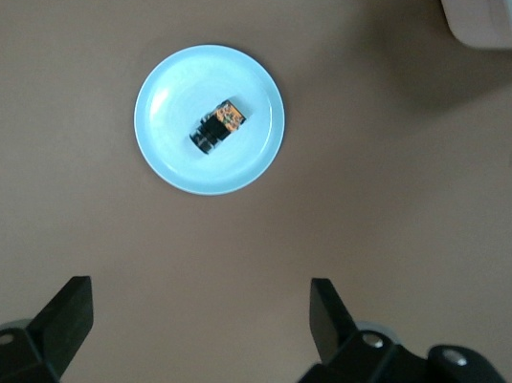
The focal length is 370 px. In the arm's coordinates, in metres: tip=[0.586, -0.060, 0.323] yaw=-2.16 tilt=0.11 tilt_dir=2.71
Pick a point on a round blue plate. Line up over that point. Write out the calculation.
Round blue plate: pixel (201, 76)
Going straight down, the gripper lands at: (212, 156)
Error right in the image ≈ -0.011 m
Error up in the image ≈ 0.101 m
Image right, in the arm's axes = (cos(yaw), sin(yaw)) = (cos(-2.16), sin(-2.16)) = (-0.556, -0.831)
Image up, in the arm's axes = (-sin(yaw), cos(yaw)) = (0.831, -0.556)
Move = error right × image right + error up × image up = -0.011 × (-0.556, -0.831) + 0.101 × (0.831, -0.556) = (0.090, -0.047) m
Goal = tip + move = (0.586, -0.060) + (0.090, -0.047) = (0.676, -0.107) m
Distance to move = √(0.090² + (-0.047)²) = 0.102 m
Lined up to begin with (within 0.02 m)? 0.102 ≥ 0.02, so no
